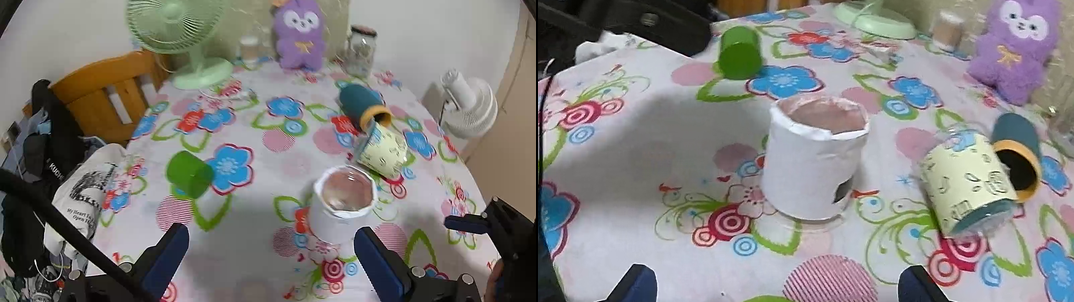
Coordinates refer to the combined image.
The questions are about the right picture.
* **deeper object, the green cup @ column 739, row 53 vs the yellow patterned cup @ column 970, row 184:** green cup
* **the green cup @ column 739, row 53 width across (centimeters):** 5
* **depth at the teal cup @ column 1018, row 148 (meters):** 0.23
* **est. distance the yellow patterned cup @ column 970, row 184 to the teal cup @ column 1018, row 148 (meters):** 0.10
